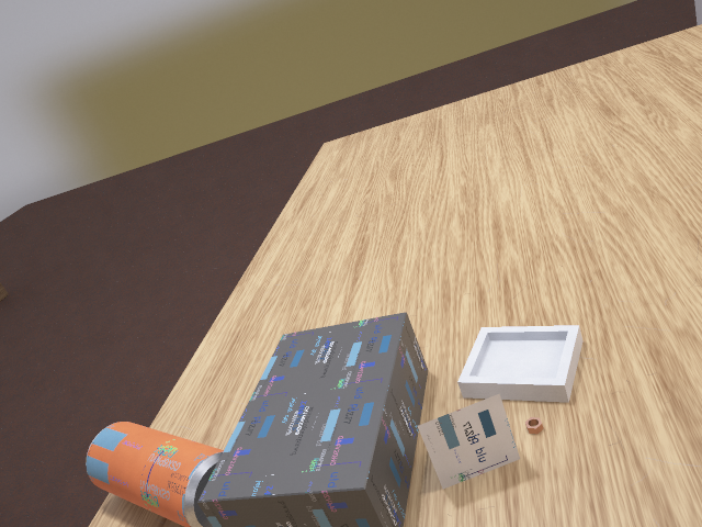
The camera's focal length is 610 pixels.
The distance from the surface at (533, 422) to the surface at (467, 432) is 0.06 m.
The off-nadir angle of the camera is 66°.
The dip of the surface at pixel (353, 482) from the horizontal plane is 1°.
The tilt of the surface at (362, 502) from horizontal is 90°.
